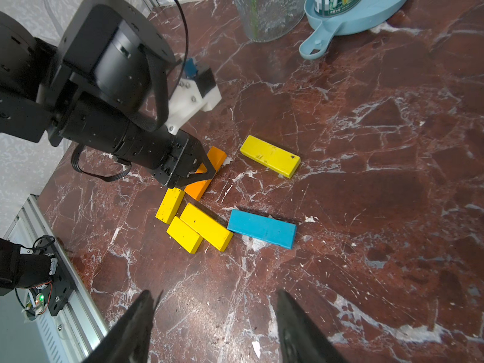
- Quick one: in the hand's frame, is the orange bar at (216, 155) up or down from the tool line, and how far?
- Down 3.0 centimeters
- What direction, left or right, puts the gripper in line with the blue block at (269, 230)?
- Right
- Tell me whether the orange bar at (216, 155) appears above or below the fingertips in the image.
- Above
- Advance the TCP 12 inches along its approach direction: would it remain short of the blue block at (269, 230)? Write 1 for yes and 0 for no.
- 0
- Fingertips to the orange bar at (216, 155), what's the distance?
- 26.9 centimeters
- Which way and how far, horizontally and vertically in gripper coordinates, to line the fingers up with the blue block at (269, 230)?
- Right 7.3 centimeters and down 8.6 centimeters
